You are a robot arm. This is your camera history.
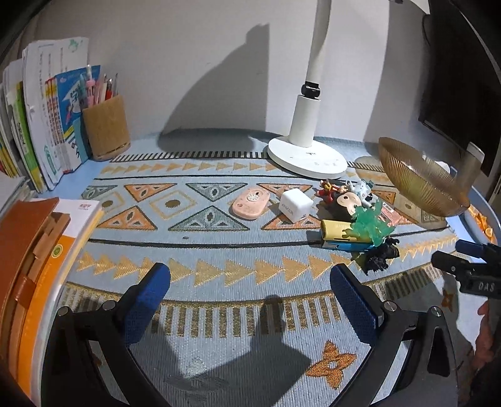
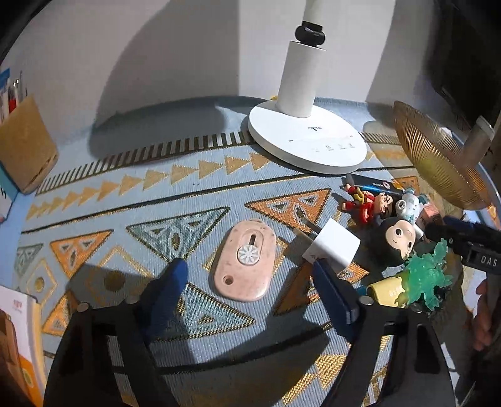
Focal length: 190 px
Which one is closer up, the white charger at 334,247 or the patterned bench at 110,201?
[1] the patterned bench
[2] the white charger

[2] the white charger

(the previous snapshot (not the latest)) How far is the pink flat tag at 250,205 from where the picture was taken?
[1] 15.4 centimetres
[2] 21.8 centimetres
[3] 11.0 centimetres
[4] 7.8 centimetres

[2] 21.8 centimetres

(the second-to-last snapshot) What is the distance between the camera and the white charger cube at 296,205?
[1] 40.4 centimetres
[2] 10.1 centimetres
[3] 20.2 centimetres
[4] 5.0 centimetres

[3] 20.2 centimetres

